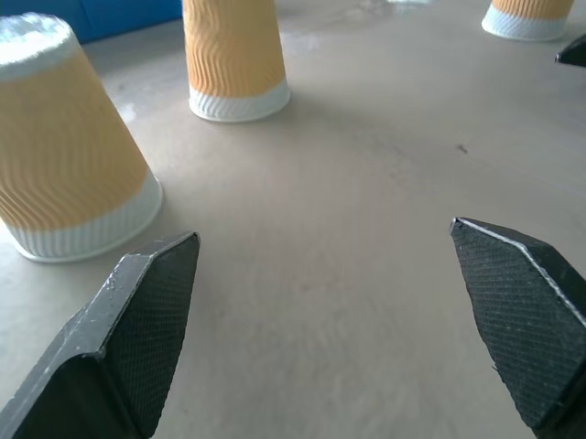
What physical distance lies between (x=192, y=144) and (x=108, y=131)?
0.081 metres

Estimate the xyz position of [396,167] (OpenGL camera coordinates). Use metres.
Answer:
(0.059, 0.031, -0.208)

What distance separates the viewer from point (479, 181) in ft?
0.645

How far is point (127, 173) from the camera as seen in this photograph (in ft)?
0.552

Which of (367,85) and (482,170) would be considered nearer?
(482,170)

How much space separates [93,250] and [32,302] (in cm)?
3.2

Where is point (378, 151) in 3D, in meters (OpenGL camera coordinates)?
(0.052, 0.042, -0.220)

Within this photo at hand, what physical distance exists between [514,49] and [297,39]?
0.203 meters

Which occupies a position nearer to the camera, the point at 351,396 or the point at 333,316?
the point at 351,396

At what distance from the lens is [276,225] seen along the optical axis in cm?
17.9

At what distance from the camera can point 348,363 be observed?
0.129m

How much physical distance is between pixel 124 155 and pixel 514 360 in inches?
6.50

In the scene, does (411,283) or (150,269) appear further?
(411,283)

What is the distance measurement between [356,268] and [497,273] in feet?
0.262

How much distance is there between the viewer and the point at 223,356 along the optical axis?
0.434 ft

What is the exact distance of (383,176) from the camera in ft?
0.667

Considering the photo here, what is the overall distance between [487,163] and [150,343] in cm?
20.5

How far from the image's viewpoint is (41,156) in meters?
0.139

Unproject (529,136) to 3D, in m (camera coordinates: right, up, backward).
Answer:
(0.150, 0.053, -0.226)

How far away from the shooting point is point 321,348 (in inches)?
5.24

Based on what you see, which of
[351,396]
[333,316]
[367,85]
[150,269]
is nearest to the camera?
[150,269]

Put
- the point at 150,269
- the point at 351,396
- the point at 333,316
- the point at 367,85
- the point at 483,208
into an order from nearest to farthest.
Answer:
the point at 150,269 < the point at 351,396 < the point at 333,316 < the point at 483,208 < the point at 367,85

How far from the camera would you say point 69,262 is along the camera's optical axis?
0.541 feet
